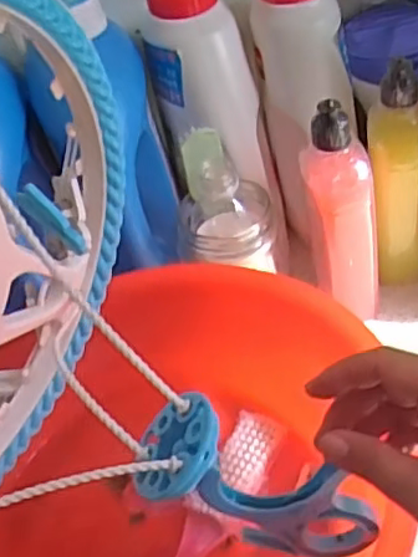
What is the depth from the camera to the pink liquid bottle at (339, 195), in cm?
60.8
